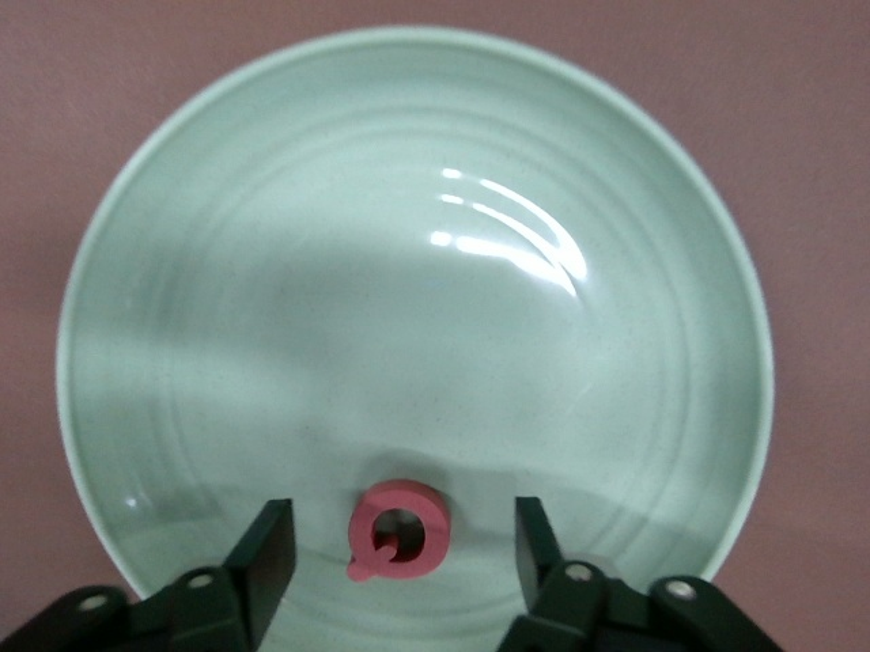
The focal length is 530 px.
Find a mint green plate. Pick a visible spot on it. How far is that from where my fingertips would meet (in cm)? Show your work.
Where the fingertips would meet: at (403, 519), depth ~ 16.4 cm
Mint green plate: at (409, 204), depth ~ 15.7 cm
Forward = object depth - fingertip depth = 15.7 - 16.4 = -0.7 cm
Right of the fingertips ~ 0.2 cm
Down from the fingertips ~ -9.7 cm
Distance = sqrt(forward**2 + right**2 + down**2) = sqrt((-0.7)**2 + 0.2**2 + (-9.7)**2) = 9.7 cm
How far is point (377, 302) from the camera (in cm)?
16.2
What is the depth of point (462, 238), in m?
0.158
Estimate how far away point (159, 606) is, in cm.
10.8
